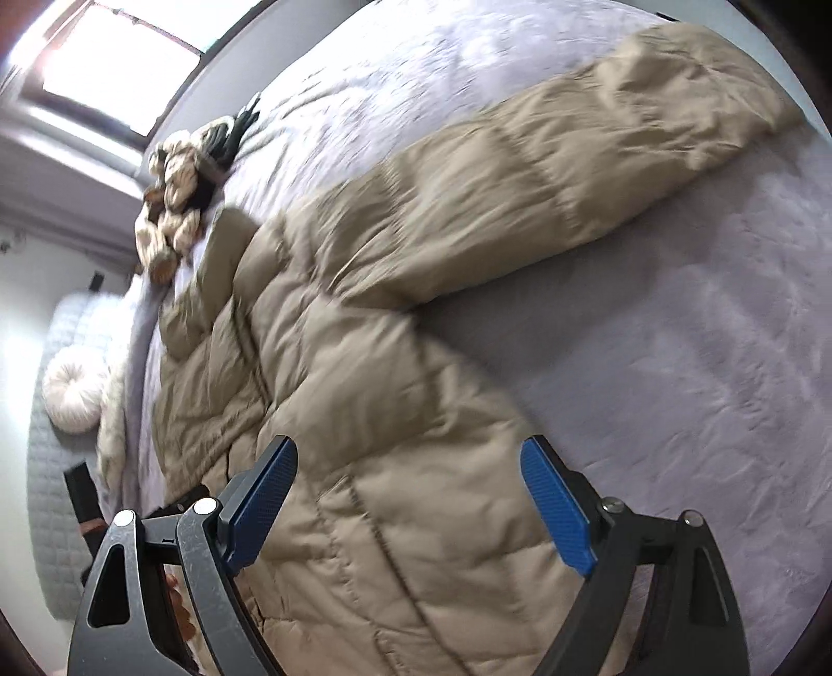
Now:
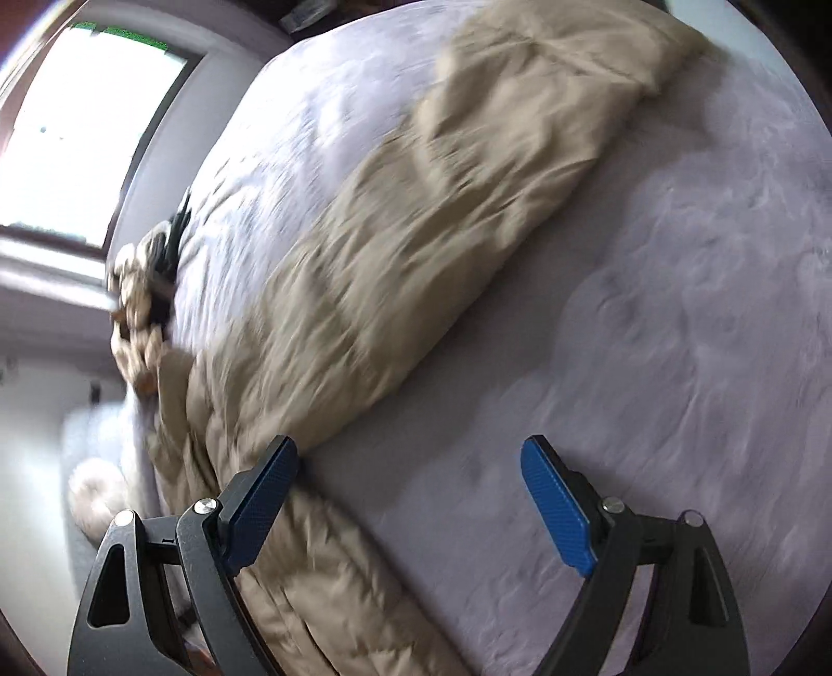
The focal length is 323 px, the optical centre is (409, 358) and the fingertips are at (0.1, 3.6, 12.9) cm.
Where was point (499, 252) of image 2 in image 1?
[689, 171]
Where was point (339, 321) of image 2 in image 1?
[537, 176]
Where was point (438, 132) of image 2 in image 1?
[622, 87]
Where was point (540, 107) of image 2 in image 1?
[708, 105]
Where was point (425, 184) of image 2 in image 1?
[614, 115]
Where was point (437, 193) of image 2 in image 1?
[630, 122]
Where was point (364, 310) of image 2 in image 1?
[578, 171]
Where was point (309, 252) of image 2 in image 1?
[483, 128]
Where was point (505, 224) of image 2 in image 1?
[690, 157]
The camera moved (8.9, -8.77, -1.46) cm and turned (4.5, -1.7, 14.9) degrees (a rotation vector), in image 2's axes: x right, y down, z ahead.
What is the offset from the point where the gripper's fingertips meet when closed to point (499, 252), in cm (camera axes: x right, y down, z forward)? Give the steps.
Match in image 1: (689, 171)
Lens distortion: too large to triangulate
Depth by eye ≈ 12.6 cm
Right of the camera ≈ 3.8 cm
Down from the camera ≈ -4.4 cm
Offset = (right, down, depth) - fingertips = (3.8, -4.4, 12.6) - (0.1, 3.6, 12.9) = (3.7, -8.0, -0.3) cm
Between the fingers? no
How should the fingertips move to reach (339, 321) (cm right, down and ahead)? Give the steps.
Match in image 1: (537, 176)
Lens distortion: too large to triangulate
Depth by eye ≈ 17.6 cm
Right of the camera = (x - centre x) · depth / focal length = (339 - 409) · 17.6 / 323 = -3.8 cm
Down from the camera = (y - centre y) · depth / focal length = (321 - 358) · 17.6 / 323 = -2.0 cm
Offset = (right, down, depth) - fingertips = (-3.8, -2.0, 17.6) - (0.1, 3.6, 12.9) = (-3.9, -5.6, 4.7) cm
Between the fingers? no
